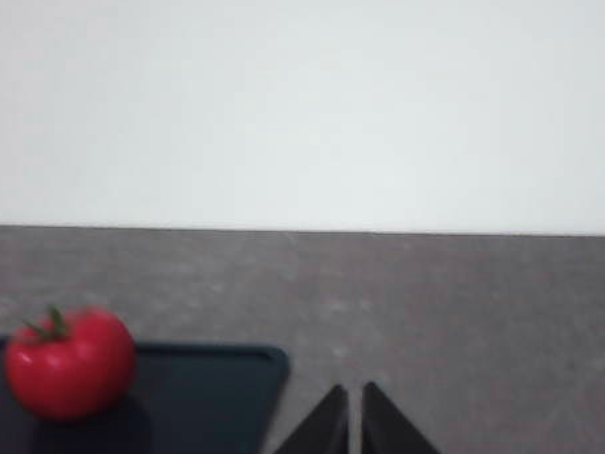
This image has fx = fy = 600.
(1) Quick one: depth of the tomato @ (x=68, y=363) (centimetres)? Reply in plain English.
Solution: I'd say 39.7 centimetres.
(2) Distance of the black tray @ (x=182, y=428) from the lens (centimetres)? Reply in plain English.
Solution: 41.1 centimetres from the camera.
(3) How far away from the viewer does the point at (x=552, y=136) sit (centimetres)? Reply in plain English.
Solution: Its depth is about 66.8 centimetres.
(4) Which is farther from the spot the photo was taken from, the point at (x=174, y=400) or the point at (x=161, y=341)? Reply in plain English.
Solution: The point at (x=161, y=341) is further away.
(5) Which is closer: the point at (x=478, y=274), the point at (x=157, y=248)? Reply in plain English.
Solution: It looks like the point at (x=478, y=274) is nearer.
